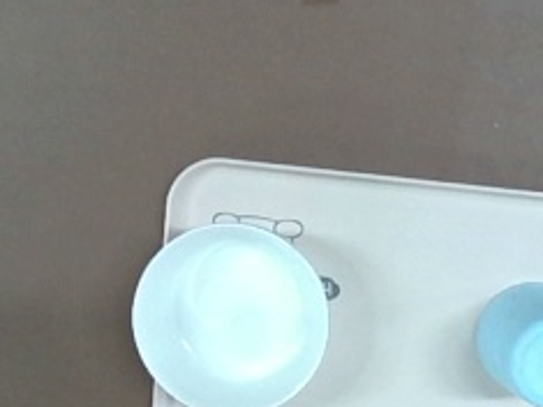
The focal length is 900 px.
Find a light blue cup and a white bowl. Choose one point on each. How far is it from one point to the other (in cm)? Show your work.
Light blue cup: at (541, 348), depth: about 50.9 cm
White bowl: at (227, 301), depth: about 57.8 cm
Offset across the image: about 18.9 cm
Depth offset = 57.8 - 50.9 = 6.9 cm
Straight-line distance = sqrt(offset across the image^2 + depth offset^2) = sqrt(18.9^2 + 6.9^2) = 20.1 cm
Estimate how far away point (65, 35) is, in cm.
56.8
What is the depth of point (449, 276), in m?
0.594
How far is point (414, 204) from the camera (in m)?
0.586
